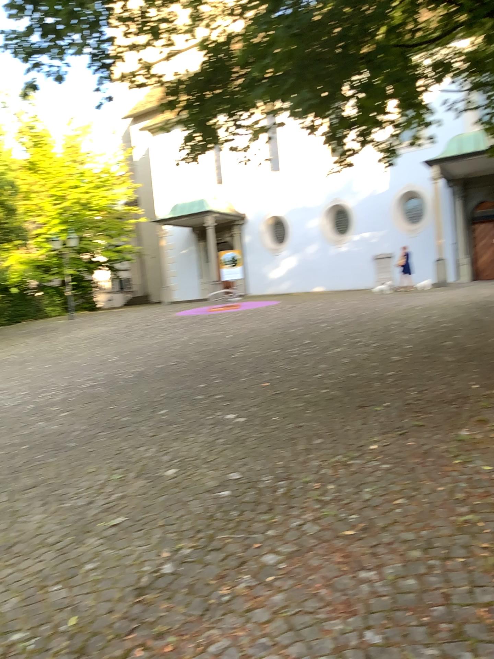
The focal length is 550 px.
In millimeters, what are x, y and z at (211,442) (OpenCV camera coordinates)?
(-286, 988, 4484)

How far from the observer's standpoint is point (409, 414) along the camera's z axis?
15.1 ft

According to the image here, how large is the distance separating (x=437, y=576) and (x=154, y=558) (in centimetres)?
131

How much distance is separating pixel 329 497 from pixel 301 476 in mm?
395

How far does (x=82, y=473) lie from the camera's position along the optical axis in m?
4.12

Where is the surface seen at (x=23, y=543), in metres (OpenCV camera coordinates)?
(-1.26, 1.25, 3.09)

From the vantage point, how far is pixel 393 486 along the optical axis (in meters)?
3.14

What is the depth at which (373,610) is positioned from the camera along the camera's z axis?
6.80 ft

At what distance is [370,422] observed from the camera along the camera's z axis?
4.53 m

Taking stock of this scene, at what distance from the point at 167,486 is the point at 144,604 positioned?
1.32 meters

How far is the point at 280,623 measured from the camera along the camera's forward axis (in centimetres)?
208

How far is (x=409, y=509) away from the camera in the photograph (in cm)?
282

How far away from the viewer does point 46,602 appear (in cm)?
244

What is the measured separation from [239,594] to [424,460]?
66.1 inches

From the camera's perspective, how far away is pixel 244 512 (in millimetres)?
3070

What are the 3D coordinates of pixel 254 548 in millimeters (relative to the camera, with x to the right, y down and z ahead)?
(43, 1096, 2652)
